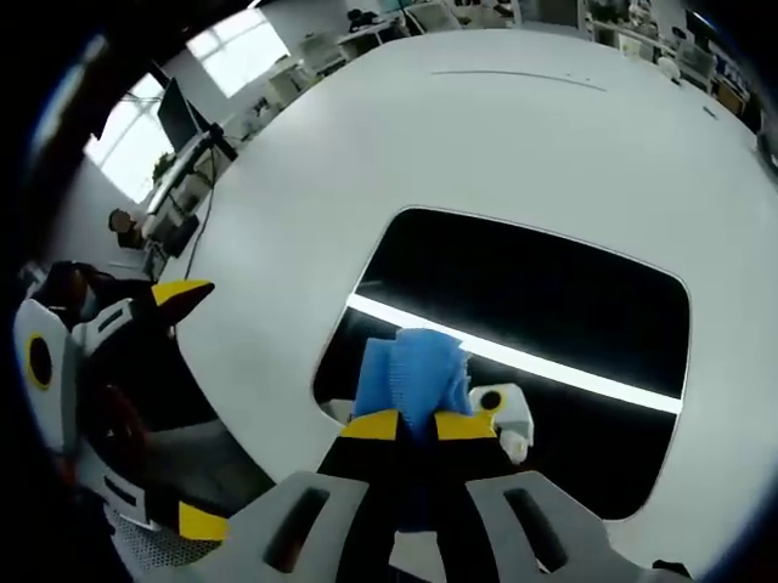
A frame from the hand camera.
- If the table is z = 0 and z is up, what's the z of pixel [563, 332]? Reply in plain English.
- It's 0.000 m up.
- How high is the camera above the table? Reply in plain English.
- The camera is at 0.142 m.
